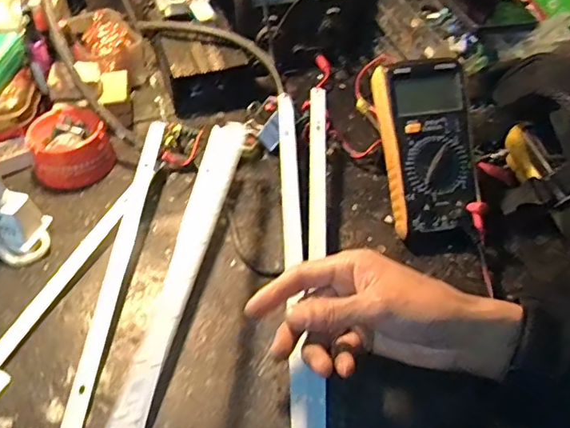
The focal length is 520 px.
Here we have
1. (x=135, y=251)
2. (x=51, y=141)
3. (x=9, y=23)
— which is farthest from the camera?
(x=9, y=23)

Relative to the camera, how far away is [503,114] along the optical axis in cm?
57.7

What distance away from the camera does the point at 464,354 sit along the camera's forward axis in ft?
1.20

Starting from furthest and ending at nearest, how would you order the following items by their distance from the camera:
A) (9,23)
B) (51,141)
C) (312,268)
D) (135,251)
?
(9,23), (51,141), (135,251), (312,268)

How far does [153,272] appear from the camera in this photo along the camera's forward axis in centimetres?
47.3

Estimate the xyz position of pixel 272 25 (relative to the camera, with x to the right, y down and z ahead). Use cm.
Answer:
(-1.7, -24.1, 66.0)

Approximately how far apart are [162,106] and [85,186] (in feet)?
0.48

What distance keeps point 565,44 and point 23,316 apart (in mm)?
593

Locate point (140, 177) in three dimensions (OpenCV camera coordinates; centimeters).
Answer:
(-14.9, -3.8, 52.2)

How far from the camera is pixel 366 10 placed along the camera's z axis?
2.460 ft

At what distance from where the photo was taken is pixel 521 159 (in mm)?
559

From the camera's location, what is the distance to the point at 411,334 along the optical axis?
0.36 metres

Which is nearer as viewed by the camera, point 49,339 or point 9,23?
point 49,339

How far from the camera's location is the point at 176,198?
0.54 m

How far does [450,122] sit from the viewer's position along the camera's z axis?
49.7cm

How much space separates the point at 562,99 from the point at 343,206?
0.791ft

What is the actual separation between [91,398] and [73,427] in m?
0.02

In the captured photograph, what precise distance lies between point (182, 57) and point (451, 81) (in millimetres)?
317

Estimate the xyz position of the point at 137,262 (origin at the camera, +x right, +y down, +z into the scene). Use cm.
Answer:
(-13.6, 4.5, 46.9)

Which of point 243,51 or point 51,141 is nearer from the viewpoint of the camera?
point 51,141

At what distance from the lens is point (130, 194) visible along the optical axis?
1.670 ft

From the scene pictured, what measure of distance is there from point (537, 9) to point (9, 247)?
61.1cm
